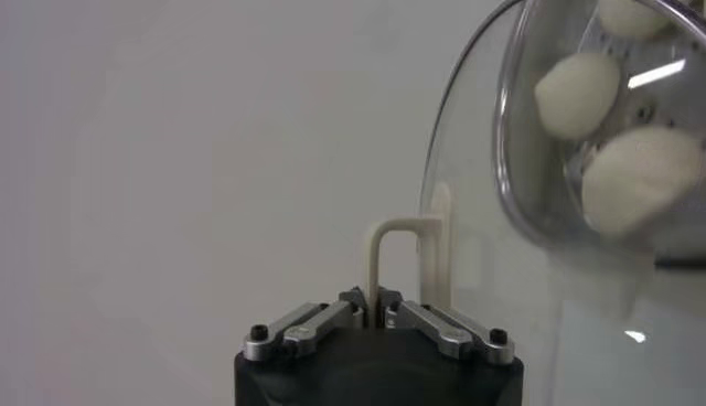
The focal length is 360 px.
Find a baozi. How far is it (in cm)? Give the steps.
Location: (576, 95)
Endpoints: (553, 68), (603, 119)
Span in pixels = sqrt((603 - 553)**2 + (119 - 68)**2) = 71 px
Real span ~ 6.4 cm
Depth = focal length * real span / span in pixels = 360 * 6.4 / 71 = 32.5 cm
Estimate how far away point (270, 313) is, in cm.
53.5
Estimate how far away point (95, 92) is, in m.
0.539
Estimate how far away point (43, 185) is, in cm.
53.3
